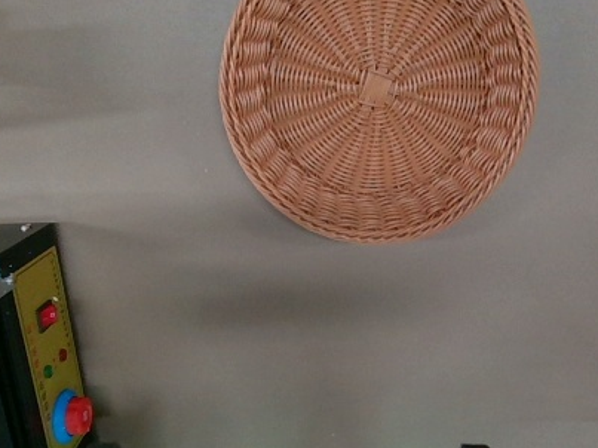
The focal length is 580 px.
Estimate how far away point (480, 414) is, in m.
0.715
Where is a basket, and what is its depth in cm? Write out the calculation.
Pixel: (379, 91)
Opposite edges: (239, 8), (519, 148)
Size in pixels = √((519 − 239)² + (148 − 8)²) = 313 px
Physical size ≈ 28.7 cm
Depth = focal length × physical size ÷ size in pixels = 580 × 28.7 ÷ 313 = 53.2 cm
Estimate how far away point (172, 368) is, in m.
0.688
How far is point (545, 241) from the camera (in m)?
0.639
